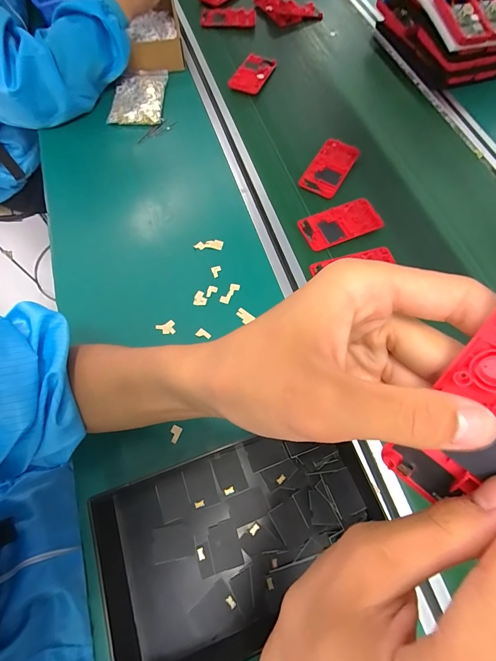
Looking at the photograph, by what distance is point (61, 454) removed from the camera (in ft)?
0.916

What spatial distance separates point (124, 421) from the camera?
25.9cm

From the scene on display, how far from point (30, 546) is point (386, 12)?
3.657 feet

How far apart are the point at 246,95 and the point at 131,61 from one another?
0.221m

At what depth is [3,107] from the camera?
1.745ft

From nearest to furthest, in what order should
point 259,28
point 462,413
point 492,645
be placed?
point 492,645
point 462,413
point 259,28

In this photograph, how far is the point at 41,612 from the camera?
0.321m

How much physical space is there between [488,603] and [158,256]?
120.9 cm

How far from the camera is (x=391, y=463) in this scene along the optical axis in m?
0.149

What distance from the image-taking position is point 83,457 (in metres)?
0.351

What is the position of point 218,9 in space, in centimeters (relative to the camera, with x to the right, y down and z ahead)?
(-7.1, -76.8, 76.1)

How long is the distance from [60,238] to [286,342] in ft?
3.702

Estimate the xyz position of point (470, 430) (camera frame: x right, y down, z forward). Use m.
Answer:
(0.081, 0.036, 0.116)

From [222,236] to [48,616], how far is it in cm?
103.7

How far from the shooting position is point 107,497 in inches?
13.20

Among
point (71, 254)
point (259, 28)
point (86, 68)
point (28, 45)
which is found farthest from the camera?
point (71, 254)

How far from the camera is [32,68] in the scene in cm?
50.6

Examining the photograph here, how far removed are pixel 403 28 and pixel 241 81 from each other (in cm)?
37.0

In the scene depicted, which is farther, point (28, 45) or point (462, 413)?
point (28, 45)

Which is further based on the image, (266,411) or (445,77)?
(445,77)

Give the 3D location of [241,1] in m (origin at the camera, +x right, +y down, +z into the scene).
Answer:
(-0.018, -0.834, 0.806)

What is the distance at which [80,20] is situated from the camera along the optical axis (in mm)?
539
